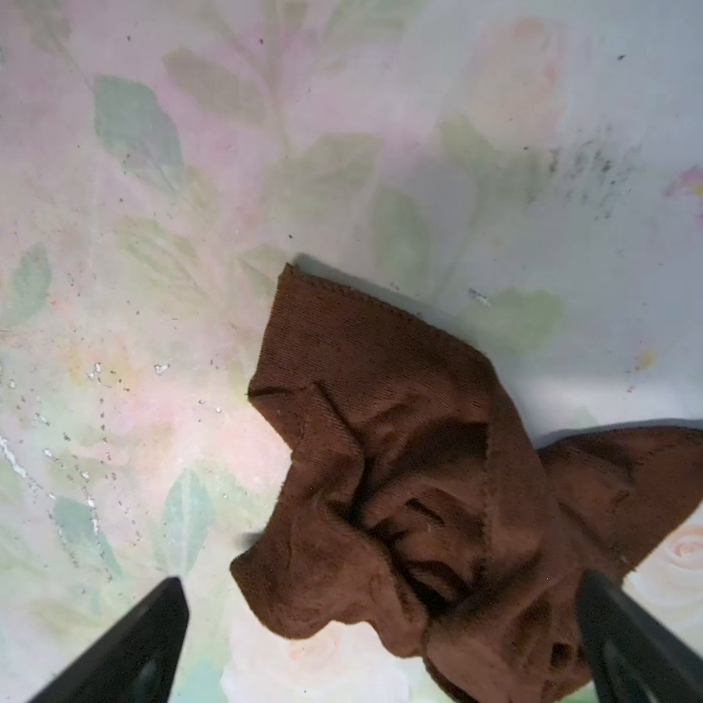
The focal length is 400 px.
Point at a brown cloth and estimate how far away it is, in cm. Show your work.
Location: (437, 533)
Edge pixels: (401, 656), (506, 393)
Span in pixels = sqrt((506 - 401)^2 + (656 - 393)^2) = 283 px
Physical span ≈ 13.0 cm
Distance = focal length * physical span / span in pixels = 400 * 13.0 / 283 = 18.4 cm
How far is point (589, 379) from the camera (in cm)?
18.7
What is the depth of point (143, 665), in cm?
7.9
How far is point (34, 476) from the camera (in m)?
0.196
